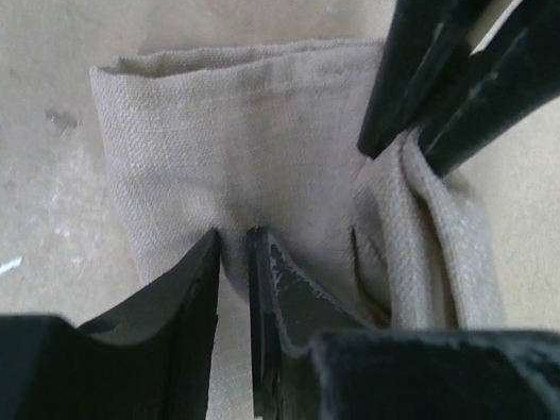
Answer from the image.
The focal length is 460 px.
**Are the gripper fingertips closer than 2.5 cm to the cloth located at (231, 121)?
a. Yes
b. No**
b

